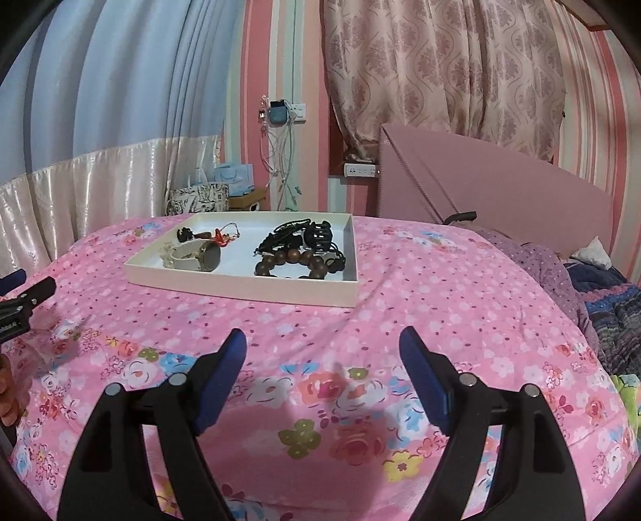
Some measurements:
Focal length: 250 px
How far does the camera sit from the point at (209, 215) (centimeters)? 47.9 cm
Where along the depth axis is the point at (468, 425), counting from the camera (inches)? 1.9 in
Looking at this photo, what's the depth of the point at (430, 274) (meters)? 0.316 m
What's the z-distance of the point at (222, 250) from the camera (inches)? 15.3 in
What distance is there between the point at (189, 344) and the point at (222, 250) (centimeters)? 21.4 cm
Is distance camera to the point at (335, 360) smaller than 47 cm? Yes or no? yes
